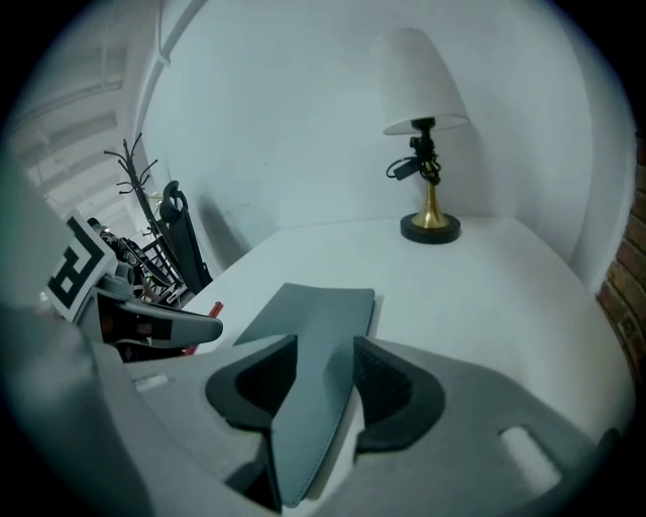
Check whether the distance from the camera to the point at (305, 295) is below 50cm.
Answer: yes
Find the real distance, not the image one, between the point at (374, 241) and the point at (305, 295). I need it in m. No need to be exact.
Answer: 0.20m
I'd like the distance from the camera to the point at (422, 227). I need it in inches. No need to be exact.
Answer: 11in
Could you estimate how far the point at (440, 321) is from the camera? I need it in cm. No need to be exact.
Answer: 14cm
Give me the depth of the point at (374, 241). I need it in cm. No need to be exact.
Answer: 33cm
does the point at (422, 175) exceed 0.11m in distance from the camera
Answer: yes
